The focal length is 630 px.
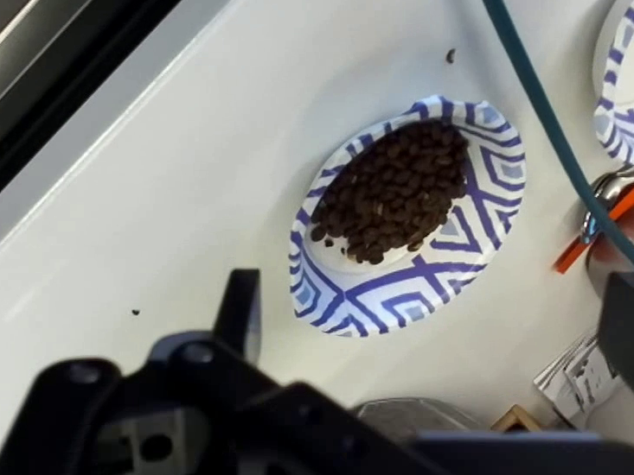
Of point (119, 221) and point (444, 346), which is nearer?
point (119, 221)

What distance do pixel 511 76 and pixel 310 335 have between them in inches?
7.73

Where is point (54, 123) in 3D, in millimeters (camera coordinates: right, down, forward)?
(-127, -55, 304)

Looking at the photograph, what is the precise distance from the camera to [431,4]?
0.302m

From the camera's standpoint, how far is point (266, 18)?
10.52 inches

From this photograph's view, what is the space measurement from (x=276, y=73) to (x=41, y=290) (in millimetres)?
147

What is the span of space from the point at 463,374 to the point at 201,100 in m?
0.354

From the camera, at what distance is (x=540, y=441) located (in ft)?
0.316

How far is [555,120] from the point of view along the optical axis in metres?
0.342

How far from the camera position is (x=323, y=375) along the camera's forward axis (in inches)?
17.16

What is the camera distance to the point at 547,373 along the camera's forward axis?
0.602m

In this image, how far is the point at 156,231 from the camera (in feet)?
0.996

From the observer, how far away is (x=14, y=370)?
1.024ft

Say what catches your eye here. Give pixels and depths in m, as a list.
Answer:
- teal hose [530,87]: 0.324 m

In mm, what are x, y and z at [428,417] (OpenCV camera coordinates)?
(89, 144, 511)

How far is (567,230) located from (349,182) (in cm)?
21.8

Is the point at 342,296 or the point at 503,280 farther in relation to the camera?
the point at 503,280
